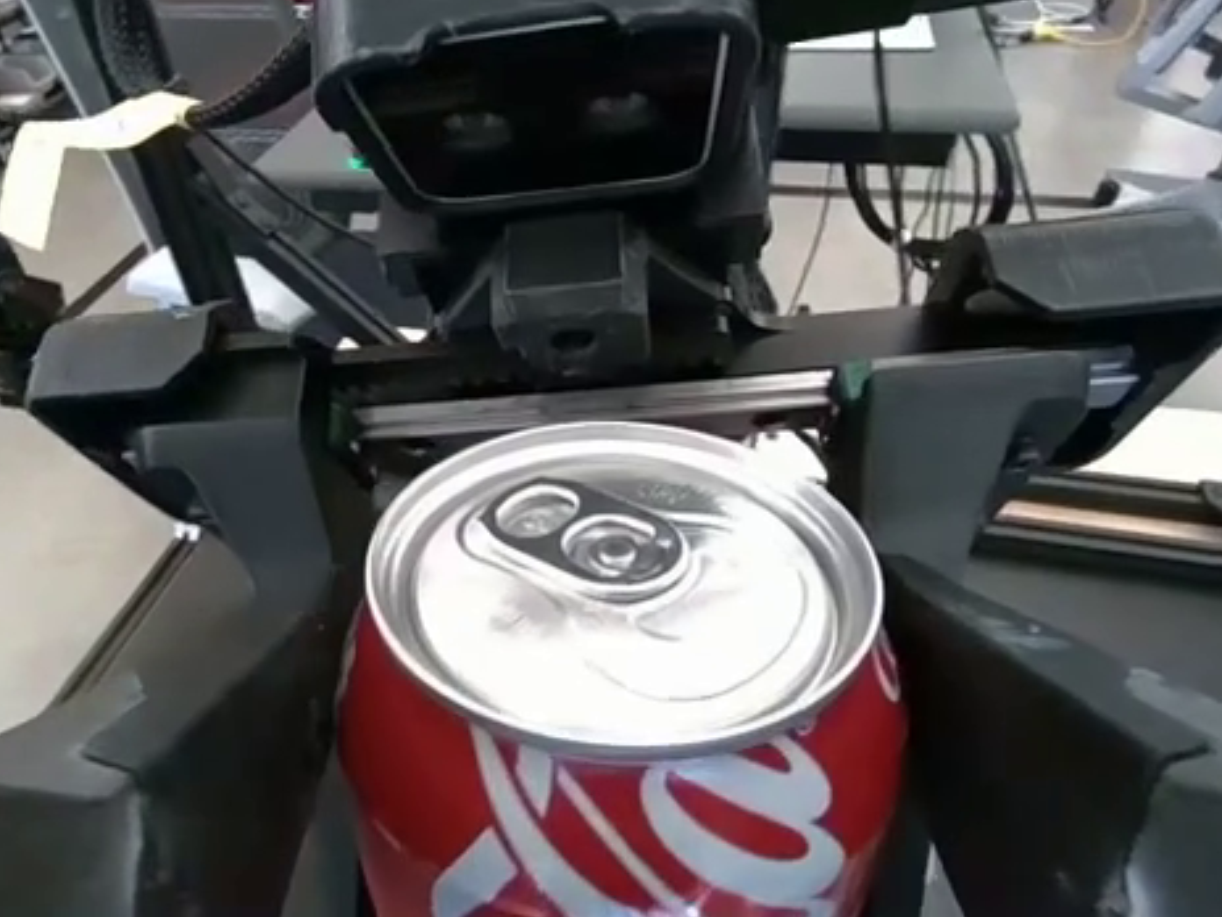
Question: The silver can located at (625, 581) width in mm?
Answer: 52 millimeters

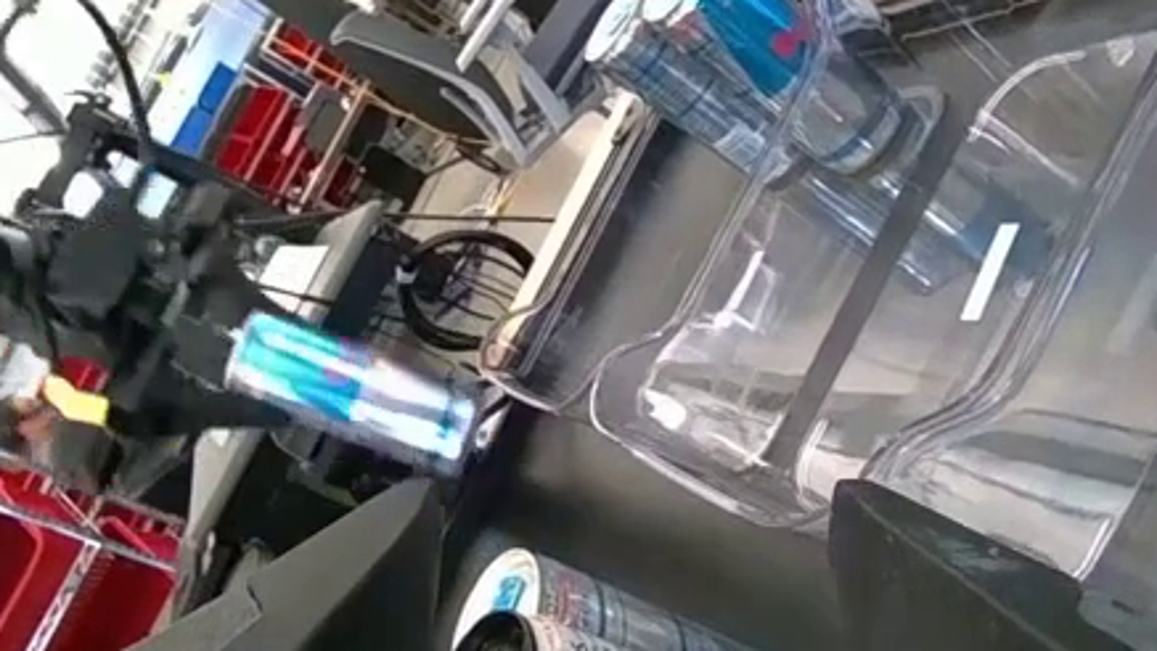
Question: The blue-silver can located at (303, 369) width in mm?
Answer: 53 millimeters

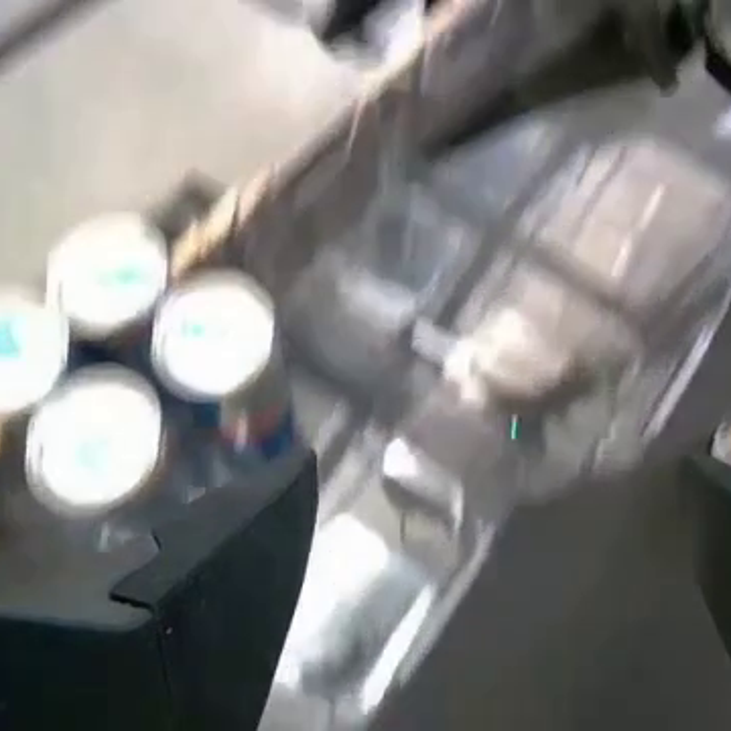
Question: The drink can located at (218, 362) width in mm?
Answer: 52 millimeters

